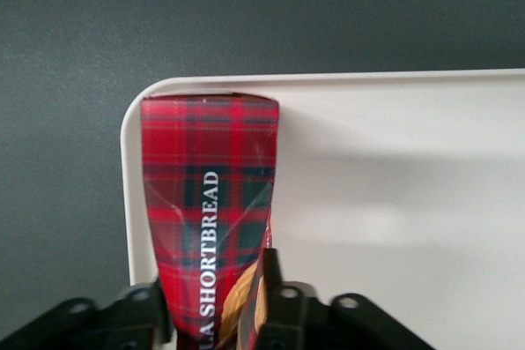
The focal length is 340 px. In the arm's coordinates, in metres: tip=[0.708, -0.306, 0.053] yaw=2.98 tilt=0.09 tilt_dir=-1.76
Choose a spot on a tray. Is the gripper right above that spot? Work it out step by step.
Tray: pixel (418, 202)
Where the gripper would land: (220, 262)
Gap right in the image ≈ 0.118 m
Gap up in the image ≈ 0.017 m
Image right, in the arm's axes = (cos(yaw), sin(yaw)) = (cos(2.98), sin(2.98)) = (-0.987, 0.161)
Image up, in the arm's axes = (-sin(yaw), cos(yaw)) = (-0.161, -0.987)
Move = gap right * image right + gap up * image up = 0.118 * (-0.987, 0.161) + 0.017 * (-0.161, -0.987) = (-0.119, 0.002) m
Goal = tip + move = (0.708, -0.306) + (-0.119, 0.002) = (0.589, -0.304) m
Distance to move = sqrt((-0.119)^2 + 0.002^2) = 0.119 m
Lined up (within 0.02 m)? 0.119 >= 0.02, so no
